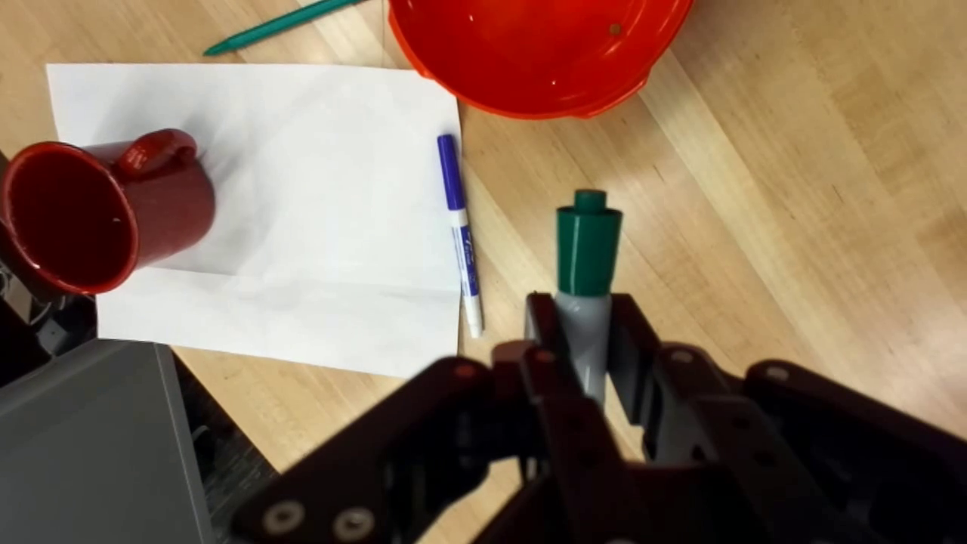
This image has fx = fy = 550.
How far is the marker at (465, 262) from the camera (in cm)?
36.0
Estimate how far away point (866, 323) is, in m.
0.337
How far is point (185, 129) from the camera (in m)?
0.377
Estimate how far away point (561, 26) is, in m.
0.314
